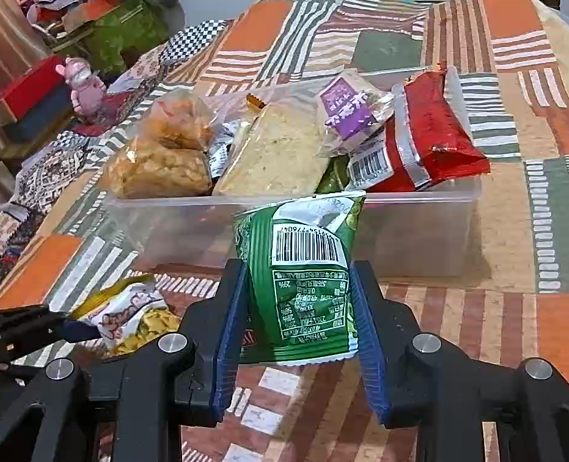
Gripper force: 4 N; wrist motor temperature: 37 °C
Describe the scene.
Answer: A black gripper holds a shiny green packet in front of a clear bin filled with assorted packets. The bin rests on a patchwork cloth with striped and checked patches. Another packet lies at the left, and a small pink toy animal is in the background.
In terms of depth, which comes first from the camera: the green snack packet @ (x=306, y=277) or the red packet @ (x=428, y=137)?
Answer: the green snack packet
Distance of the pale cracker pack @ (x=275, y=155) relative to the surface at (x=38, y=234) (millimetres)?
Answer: around 425 millimeters
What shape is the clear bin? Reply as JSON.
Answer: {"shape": "rectangular"}
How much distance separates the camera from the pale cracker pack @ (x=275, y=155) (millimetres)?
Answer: around 233 millimeters
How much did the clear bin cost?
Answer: Can't tell from the photo.
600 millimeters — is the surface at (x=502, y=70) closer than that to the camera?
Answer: yes
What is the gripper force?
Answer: The gripper force is 4 N.
